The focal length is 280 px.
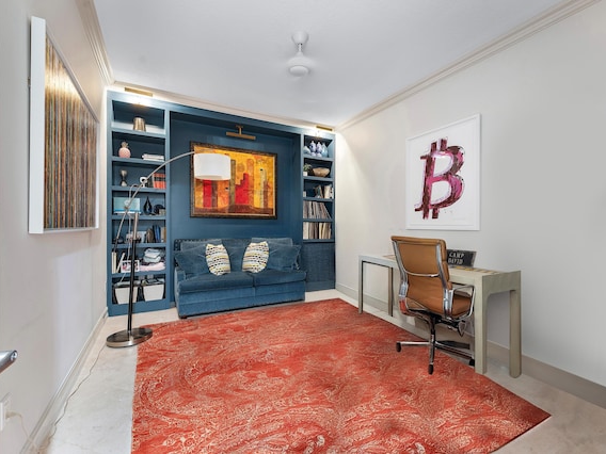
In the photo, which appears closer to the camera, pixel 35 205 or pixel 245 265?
pixel 35 205

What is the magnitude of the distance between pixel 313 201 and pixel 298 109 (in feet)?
4.68

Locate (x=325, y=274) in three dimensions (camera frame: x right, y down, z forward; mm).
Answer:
(377, 782, 4613)

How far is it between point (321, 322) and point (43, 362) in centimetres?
232

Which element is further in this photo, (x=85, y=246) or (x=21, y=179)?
(x=85, y=246)

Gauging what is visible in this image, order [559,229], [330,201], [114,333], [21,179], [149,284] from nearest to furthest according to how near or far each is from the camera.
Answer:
[21,179]
[559,229]
[114,333]
[149,284]
[330,201]

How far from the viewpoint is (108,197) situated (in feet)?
10.8

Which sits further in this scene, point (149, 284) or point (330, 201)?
point (330, 201)

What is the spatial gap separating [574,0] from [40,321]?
12.6ft

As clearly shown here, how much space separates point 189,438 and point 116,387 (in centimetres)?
81

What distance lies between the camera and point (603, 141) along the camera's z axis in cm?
183

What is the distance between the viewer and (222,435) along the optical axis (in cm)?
148

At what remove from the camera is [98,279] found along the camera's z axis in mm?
2847

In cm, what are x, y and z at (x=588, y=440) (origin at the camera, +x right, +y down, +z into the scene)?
(150, 113, 147)

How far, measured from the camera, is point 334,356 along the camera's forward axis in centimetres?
236

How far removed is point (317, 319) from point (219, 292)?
1.22 m

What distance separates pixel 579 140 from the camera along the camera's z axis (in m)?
1.94

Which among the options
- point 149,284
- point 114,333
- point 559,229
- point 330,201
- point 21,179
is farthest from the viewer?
point 330,201

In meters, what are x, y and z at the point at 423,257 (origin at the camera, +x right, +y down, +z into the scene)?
(0.94, 0.24, 2.20)

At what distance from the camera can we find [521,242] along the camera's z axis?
89.4 inches

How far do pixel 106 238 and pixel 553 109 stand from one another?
4409mm

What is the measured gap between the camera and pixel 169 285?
3.56 meters

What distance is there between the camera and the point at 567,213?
2.00 metres
